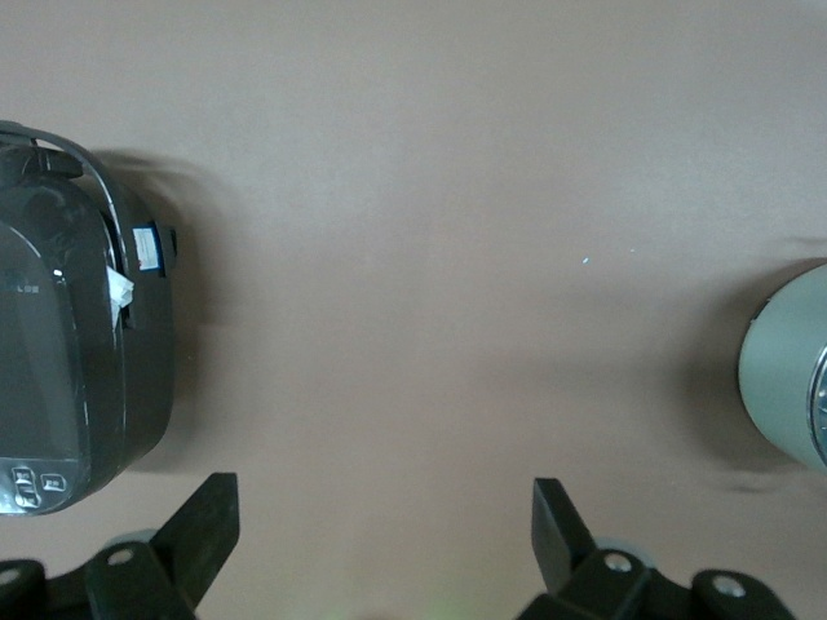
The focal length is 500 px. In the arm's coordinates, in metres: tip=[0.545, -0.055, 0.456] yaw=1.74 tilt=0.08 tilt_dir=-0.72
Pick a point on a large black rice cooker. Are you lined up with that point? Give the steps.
Large black rice cooker: at (65, 363)
Going straight down, the gripper lands at: (432, 314)
Error right in the image ≈ -0.332 m
Error up in the image ≈ -0.015 m
Image right, in the arm's axes = (cos(yaw), sin(yaw)) = (cos(1.74), sin(1.74)) = (-0.168, 0.986)
Image up, in the arm's axes = (-sin(yaw), cos(yaw)) = (-0.986, -0.168)
Move = error right * image right + error up * image up = -0.332 * (-0.168, 0.986) + (-0.015) * (-0.986, -0.168) = (0.071, -0.325) m
New position = tip + move = (0.545, -0.055) + (0.071, -0.325) = (0.616, -0.380) m
Length of the move = sqrt(0.071^2 + (-0.325)^2) = 0.333 m
Lined up (within 0.02 m)? 0.333 >= 0.02, so no
